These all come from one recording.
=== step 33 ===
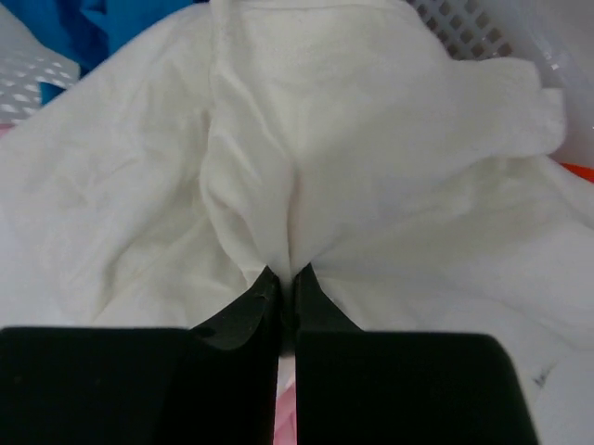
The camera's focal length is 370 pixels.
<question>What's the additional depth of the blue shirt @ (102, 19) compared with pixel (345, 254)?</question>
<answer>0.073 m</answer>
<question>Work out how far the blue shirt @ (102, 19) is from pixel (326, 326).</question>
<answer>0.248 m</answer>
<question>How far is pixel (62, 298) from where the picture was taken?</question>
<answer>0.167 m</answer>
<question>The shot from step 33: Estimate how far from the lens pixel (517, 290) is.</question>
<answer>0.170 m</answer>
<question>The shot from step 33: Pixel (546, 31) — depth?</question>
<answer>0.187 m</answer>
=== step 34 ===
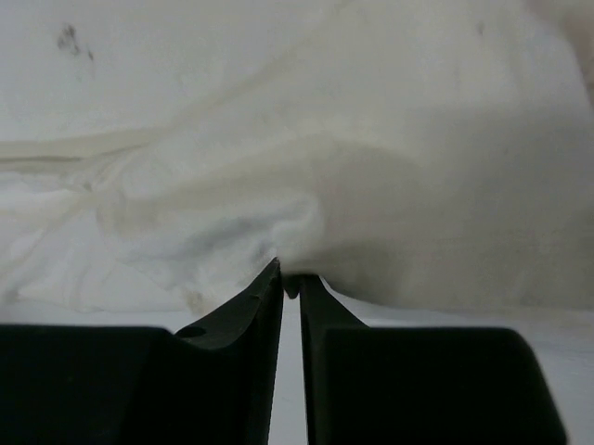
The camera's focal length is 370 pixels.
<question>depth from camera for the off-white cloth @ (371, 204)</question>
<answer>0.145 m</answer>
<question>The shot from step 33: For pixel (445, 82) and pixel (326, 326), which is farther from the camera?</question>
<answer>Pixel (445, 82)</answer>
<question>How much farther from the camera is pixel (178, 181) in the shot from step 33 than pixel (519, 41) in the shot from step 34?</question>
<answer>0.054 m</answer>
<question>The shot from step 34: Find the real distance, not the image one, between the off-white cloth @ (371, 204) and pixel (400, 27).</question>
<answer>0.064 m</answer>
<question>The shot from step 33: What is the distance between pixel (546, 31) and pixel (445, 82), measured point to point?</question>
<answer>0.080 m</answer>
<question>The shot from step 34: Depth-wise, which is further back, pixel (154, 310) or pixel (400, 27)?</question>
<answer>Pixel (154, 310)</answer>
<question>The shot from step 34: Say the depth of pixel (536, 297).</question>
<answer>0.141 m</answer>
